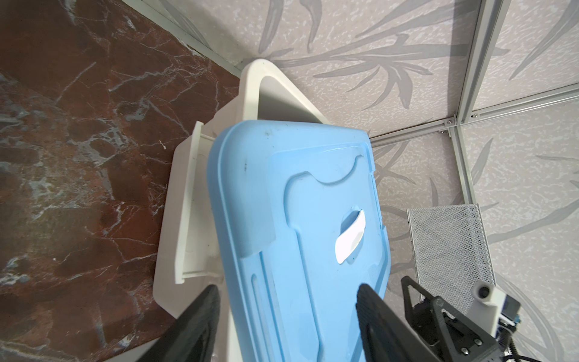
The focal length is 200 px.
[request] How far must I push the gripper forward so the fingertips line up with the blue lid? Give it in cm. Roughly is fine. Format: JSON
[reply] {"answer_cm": 9}
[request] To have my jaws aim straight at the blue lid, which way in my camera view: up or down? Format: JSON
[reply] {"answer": "up"}
